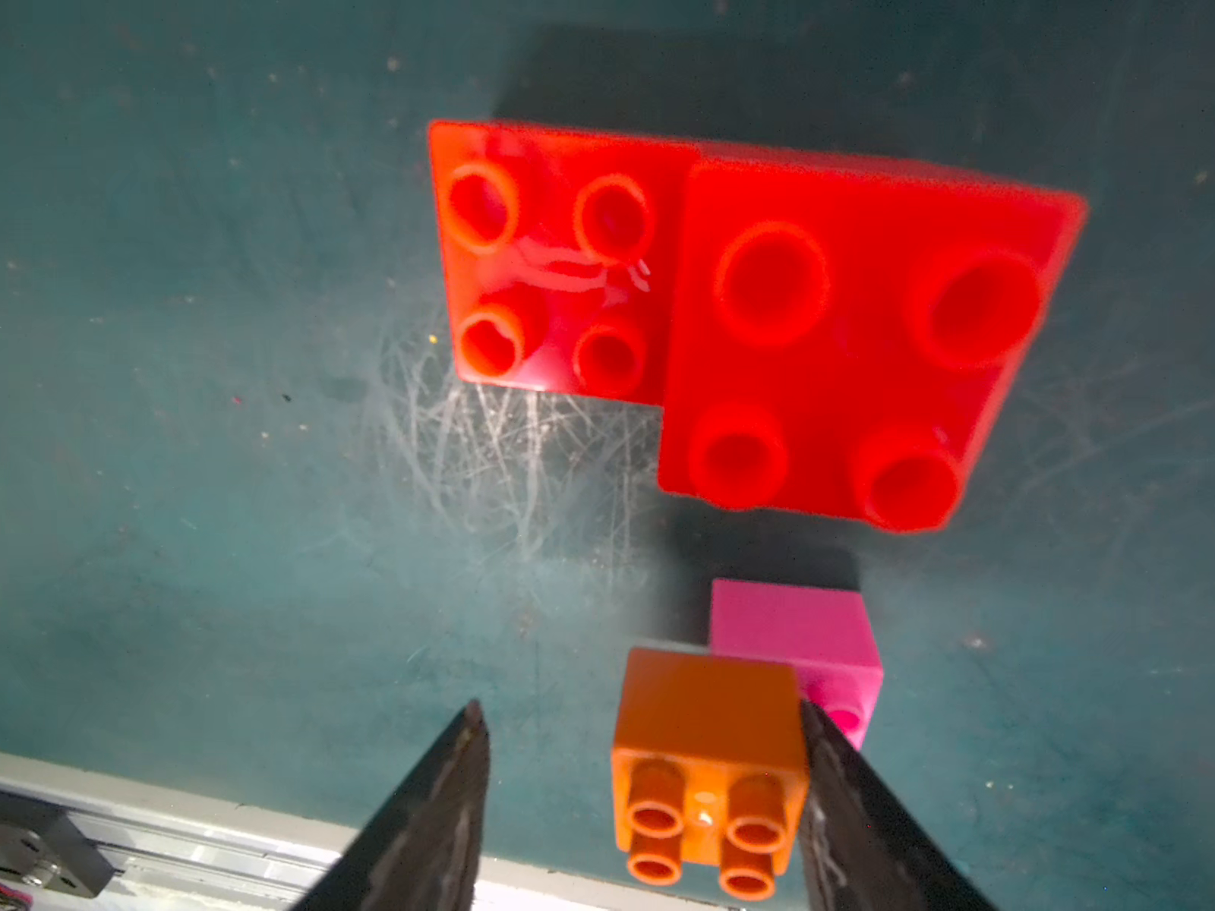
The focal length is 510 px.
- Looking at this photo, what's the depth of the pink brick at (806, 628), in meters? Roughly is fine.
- 0.10 m
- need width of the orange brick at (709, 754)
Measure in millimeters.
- 31 mm
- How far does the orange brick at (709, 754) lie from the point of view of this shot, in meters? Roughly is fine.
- 0.08 m
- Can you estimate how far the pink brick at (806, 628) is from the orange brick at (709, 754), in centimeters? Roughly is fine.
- 3 cm
